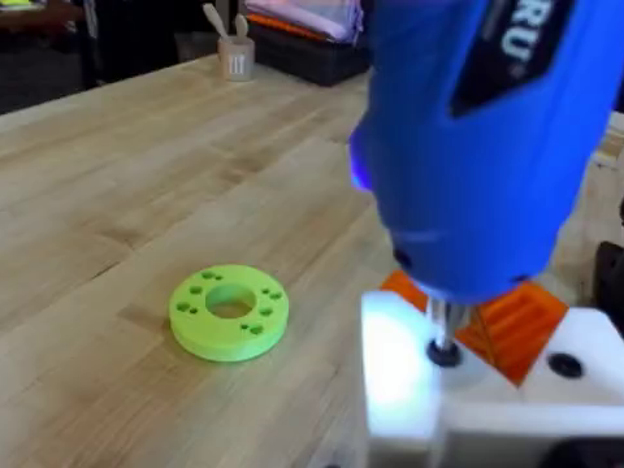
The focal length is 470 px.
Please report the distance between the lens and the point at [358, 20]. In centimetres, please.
approximately 78.5cm

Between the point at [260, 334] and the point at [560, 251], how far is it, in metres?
approximately 0.359m

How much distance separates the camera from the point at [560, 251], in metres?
approximately 0.511m

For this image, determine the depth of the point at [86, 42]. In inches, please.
approximately 93.0in

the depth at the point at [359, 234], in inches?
approximately 19.3in

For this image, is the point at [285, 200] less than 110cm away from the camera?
yes

